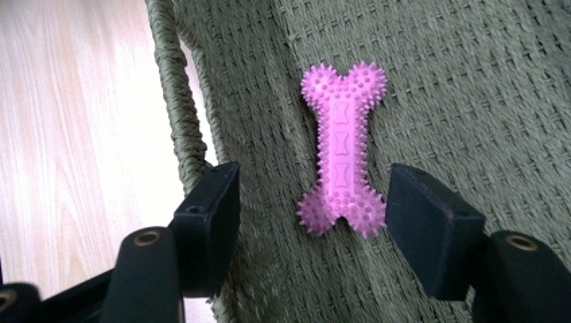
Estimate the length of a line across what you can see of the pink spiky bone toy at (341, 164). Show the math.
True size ≈ 9.3 cm
Edges: (341, 215), (342, 77)
Apparent size = √((342 - 341)² + (215 - 77)²) = 138 px
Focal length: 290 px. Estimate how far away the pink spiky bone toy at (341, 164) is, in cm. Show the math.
Depth = focal length × true size / apparent size = 290 × 9.3 / 138 = 19.5 cm
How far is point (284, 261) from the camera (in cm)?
21.2
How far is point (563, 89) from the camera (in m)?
0.203
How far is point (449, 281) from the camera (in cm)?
7.2
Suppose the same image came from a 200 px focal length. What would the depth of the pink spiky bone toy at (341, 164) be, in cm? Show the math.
Depth = focal length × true size / apparent size = 200 × 9.3 / 138 = 13.5 cm
